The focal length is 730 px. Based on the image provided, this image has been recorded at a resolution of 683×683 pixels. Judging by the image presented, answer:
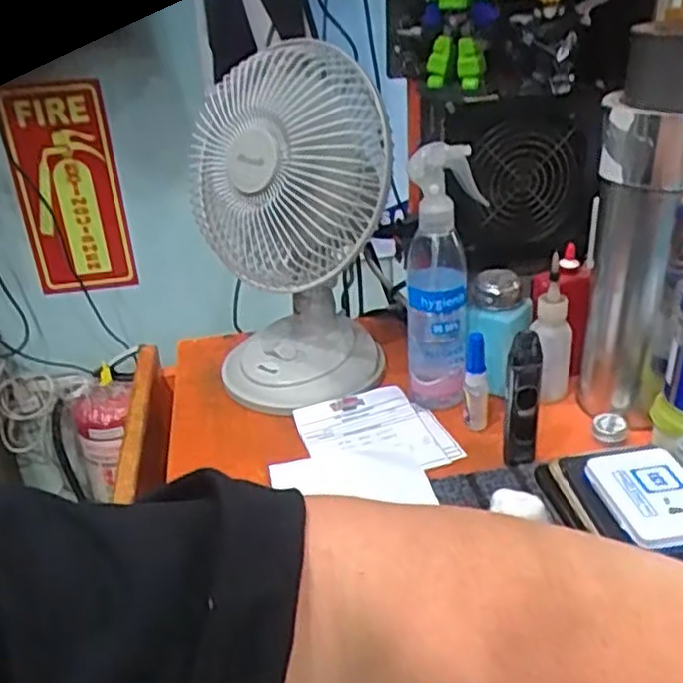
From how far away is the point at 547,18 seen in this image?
1.953ft

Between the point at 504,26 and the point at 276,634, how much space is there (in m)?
0.573

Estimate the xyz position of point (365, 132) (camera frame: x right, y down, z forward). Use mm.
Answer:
(20, -167, 583)

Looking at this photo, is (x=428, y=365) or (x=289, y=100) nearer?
(x=289, y=100)

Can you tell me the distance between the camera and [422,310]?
0.596 meters

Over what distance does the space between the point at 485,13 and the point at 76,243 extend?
89.5 centimetres

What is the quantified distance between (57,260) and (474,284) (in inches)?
36.06

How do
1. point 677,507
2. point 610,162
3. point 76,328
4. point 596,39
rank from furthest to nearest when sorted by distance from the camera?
point 76,328, point 596,39, point 610,162, point 677,507

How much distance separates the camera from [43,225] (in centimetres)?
123.9

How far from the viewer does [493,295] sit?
619 millimetres

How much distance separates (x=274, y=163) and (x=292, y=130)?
3.3 centimetres

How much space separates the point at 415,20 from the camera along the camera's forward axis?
63.1 cm

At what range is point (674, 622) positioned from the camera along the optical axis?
0.751 feet

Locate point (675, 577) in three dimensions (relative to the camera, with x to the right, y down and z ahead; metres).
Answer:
(0.112, 0.080, 0.245)

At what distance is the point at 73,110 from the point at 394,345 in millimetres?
772

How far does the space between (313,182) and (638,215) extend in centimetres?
24.2

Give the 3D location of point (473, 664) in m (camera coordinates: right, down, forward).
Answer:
(0.041, 0.100, 0.225)

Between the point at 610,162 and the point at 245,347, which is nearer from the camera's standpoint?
the point at 610,162

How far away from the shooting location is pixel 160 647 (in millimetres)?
208

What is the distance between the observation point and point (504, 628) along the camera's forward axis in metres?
0.227

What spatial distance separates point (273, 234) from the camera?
61.2 centimetres

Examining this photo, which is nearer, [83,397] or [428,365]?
[428,365]

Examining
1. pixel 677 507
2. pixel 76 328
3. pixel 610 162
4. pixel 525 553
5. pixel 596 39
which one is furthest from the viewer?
pixel 76 328
